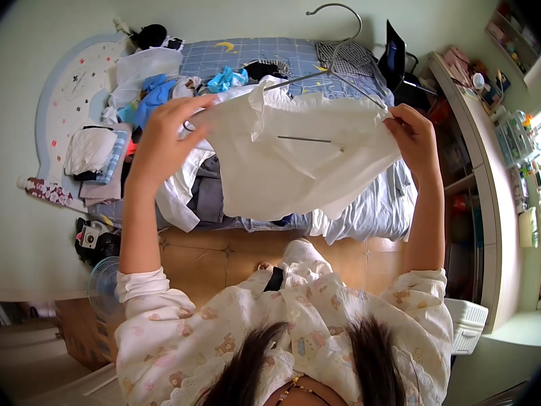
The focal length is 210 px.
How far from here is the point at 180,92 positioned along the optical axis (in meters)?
1.028

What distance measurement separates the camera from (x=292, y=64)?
1230 mm

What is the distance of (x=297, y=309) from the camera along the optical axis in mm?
274

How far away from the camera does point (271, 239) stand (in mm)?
1452

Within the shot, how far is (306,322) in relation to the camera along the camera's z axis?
24.0 centimetres

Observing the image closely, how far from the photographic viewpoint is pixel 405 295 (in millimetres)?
261

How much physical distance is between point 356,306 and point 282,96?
0.322 metres

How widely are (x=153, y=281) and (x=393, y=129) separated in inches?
17.43

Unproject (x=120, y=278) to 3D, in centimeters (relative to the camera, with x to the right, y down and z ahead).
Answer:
(-25.1, 12.7, 26.7)

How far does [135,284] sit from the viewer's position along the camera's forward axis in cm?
26.8

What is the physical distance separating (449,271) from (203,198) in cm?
232.0

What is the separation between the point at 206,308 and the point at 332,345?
22.8 centimetres

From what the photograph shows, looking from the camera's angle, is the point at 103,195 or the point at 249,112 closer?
the point at 249,112

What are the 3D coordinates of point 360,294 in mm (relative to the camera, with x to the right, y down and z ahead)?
(151, 151, 299)

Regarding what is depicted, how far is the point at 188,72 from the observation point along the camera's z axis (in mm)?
1232

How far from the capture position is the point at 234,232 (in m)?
1.435

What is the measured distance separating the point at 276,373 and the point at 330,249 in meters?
1.295

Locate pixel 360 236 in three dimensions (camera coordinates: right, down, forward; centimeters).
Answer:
(48.6, 17.9, 103.2)

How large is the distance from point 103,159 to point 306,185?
110.1 cm
